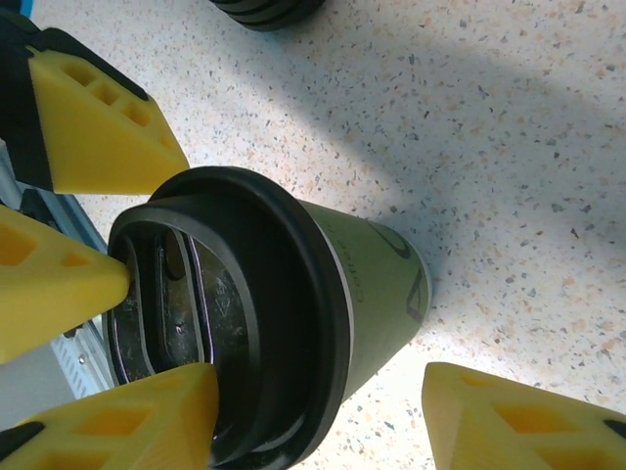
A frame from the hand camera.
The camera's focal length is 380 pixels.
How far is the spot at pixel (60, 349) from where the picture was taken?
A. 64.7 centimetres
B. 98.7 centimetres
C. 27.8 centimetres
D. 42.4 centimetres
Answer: D
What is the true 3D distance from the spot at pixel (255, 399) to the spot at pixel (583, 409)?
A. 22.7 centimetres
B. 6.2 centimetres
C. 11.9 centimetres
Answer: B
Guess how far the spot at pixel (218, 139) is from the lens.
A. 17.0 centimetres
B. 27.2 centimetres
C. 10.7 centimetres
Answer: B
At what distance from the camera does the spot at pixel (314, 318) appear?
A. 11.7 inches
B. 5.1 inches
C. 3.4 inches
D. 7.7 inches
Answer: C
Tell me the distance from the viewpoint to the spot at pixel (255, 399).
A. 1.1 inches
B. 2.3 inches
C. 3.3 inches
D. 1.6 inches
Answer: C
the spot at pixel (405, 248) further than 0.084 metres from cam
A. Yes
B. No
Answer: A
